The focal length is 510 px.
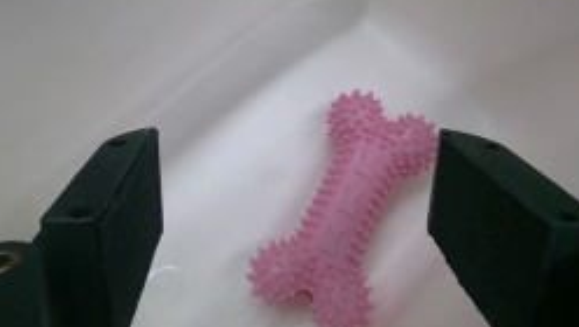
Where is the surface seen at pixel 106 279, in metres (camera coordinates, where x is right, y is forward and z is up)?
(-0.026, 0.072, -0.017)

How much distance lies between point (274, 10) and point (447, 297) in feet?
0.600

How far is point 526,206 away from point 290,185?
19.7cm

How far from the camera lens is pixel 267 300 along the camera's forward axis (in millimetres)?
249

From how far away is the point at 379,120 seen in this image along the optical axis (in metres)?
0.254

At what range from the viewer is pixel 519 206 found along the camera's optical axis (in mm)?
79

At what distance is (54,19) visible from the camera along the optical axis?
19.0 cm

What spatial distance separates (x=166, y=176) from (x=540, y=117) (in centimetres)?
19.1

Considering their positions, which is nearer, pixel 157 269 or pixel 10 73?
pixel 10 73

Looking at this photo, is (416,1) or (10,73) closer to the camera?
(10,73)

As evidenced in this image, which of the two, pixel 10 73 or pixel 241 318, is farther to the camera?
pixel 241 318

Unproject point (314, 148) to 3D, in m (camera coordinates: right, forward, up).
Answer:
(0.013, 0.280, 0.009)

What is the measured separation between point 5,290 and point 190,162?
0.694ft

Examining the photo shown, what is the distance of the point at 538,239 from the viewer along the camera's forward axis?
0.246 ft

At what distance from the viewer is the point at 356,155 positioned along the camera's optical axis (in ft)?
0.807

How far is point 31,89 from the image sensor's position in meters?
0.202

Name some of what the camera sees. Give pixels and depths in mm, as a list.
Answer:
- pink spiky bone (349, 209): 237 mm

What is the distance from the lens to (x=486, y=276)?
0.287 ft
